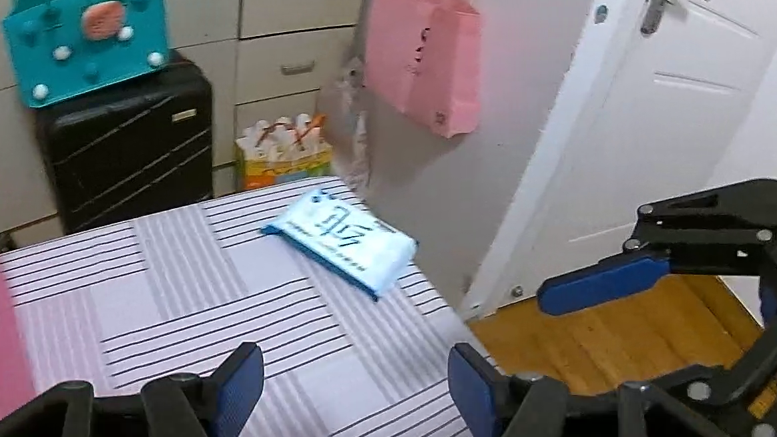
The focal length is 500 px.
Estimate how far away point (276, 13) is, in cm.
107.4
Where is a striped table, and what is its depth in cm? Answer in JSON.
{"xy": [185, 305], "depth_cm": 37.4}
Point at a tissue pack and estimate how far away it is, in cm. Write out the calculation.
Position in the image: (341, 242)
Edge pixels: (290, 205), (402, 272)
Apparent span = sqrt((402 - 290)^2 + (272 - 205)^2) = 131 px
Actual span: about 11.4 cm
Distance from the camera = focal length * actual span / apparent span = 500 * 11.4 / 131 = 43.5 cm
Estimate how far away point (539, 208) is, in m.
1.007
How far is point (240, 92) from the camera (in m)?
1.177
